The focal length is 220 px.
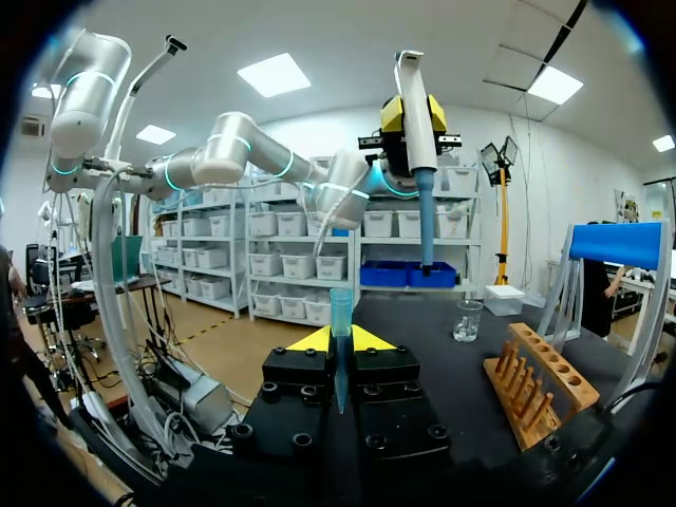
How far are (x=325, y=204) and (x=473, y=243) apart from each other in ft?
5.757

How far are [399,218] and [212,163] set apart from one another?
1664 mm

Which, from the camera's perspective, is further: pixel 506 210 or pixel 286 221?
pixel 286 221

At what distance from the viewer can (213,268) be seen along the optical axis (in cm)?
253.6

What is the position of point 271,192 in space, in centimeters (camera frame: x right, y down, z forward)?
(-74.2, -56.9, 222.0)

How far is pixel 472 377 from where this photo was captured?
0.280 m

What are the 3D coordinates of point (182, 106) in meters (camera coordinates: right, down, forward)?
(-2.103, -1.844, 1.906)

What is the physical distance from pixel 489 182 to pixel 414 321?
7.536 feet

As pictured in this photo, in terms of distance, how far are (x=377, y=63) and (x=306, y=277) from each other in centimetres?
227.5

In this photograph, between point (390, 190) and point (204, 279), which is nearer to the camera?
point (390, 190)

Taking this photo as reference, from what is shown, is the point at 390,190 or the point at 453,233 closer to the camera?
the point at 390,190

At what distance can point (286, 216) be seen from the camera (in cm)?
215.3

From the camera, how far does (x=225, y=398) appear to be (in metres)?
0.756

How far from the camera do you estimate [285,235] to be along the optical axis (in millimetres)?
2195

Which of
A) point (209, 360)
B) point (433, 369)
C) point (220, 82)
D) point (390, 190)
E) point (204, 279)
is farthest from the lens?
point (204, 279)

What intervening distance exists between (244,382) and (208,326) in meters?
1.106

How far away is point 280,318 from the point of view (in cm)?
218.9

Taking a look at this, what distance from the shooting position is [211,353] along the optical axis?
1.506 m

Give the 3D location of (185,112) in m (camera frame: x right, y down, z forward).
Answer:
(-2.169, -1.853, 2.078)

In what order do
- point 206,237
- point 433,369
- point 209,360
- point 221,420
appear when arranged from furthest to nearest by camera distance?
1. point 206,237
2. point 209,360
3. point 221,420
4. point 433,369

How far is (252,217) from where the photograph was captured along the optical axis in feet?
7.065

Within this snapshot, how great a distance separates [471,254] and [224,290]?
3108mm

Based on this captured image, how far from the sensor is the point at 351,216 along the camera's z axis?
1.455 ft
